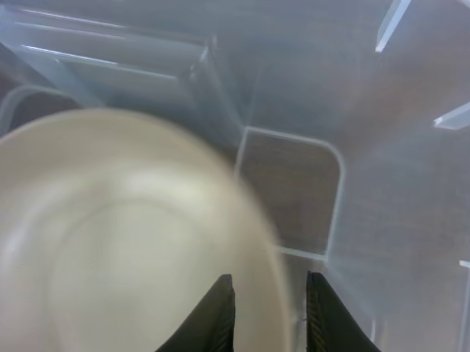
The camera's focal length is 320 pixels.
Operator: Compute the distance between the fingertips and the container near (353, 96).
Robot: It's 16.8 centimetres.
